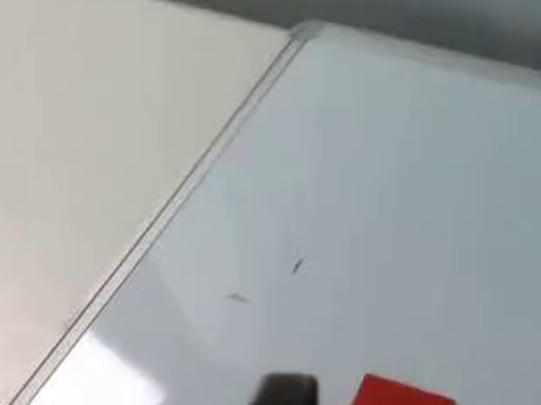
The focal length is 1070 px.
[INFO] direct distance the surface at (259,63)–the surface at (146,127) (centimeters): 10
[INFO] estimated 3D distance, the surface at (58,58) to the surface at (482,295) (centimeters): 44
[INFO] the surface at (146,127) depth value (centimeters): 81
